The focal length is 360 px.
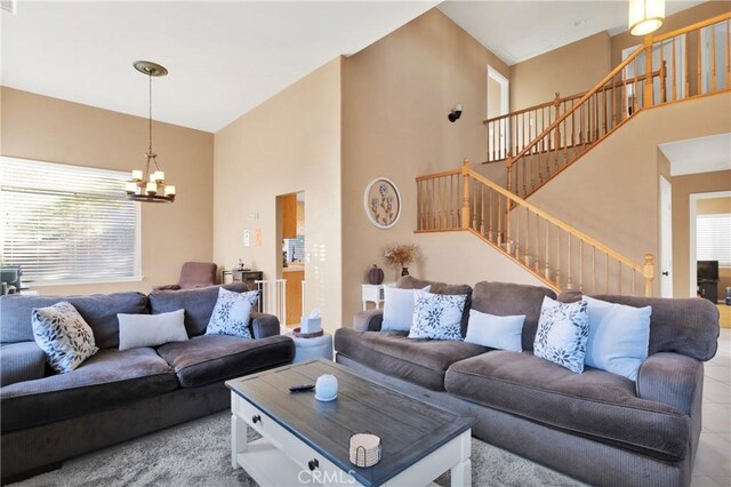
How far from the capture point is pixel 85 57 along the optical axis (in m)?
4.16

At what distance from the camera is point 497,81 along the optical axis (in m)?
7.72

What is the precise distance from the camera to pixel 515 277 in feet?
13.8

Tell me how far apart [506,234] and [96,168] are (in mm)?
6234

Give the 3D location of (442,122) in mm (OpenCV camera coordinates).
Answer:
(1272, -1988, 5941)

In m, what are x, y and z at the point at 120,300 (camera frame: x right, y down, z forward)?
(-2.03, 0.47, 2.98)

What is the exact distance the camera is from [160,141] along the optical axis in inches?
246

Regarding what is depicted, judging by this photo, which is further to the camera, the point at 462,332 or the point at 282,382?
the point at 462,332

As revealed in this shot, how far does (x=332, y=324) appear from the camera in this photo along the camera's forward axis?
448cm

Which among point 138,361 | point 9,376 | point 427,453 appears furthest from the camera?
point 138,361

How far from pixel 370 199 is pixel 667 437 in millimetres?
3677

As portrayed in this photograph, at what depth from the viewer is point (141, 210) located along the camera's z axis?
19.7 ft

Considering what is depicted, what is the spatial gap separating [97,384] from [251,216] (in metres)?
4.06

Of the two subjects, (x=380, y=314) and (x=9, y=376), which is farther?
(x=380, y=314)

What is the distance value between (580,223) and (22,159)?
298 inches

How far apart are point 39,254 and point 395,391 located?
5777 mm

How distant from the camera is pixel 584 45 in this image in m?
6.72

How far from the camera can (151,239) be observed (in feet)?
20.0

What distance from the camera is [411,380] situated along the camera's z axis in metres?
2.61

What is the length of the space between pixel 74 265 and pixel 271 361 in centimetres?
442

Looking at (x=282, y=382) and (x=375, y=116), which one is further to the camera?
(x=375, y=116)

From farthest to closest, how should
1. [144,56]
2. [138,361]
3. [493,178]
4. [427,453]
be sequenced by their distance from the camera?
[493,178] → [144,56] → [138,361] → [427,453]

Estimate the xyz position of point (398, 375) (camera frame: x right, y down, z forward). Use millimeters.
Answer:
(243, 987, 2693)
